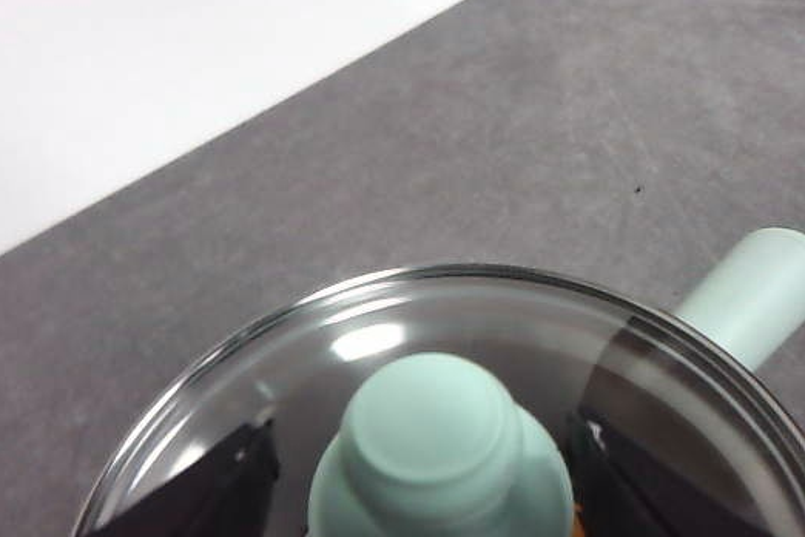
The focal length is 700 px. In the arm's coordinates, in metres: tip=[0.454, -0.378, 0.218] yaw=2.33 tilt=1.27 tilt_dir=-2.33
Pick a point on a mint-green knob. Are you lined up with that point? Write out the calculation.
Mint-green knob: pixel (437, 489)
Where the gripper would land, going straight down: (428, 434)
Offset right in the picture ≈ 0.001 m
Offset up in the picture ≈ -0.013 m
Picture right, in the arm's axes = (cos(yaw), sin(yaw)) = (cos(2.33), sin(2.33)) = (-0.688, 0.725)
Picture up, in the arm's axes = (-sin(yaw), cos(yaw)) = (-0.725, -0.688)
Move = offset right × picture right + offset up × picture up = 0.001 × (-0.688, 0.725) + (-0.013) × (-0.725, -0.688) = (0.009, 0.010) m
New position = tip + move = (0.454, -0.378) + (0.009, 0.010) = (0.463, -0.368) m
Distance to move = √(0.009² + 0.010²) = 0.013 m
Lined up (within 0.02 m)? 0.013 < 0.02, so yes
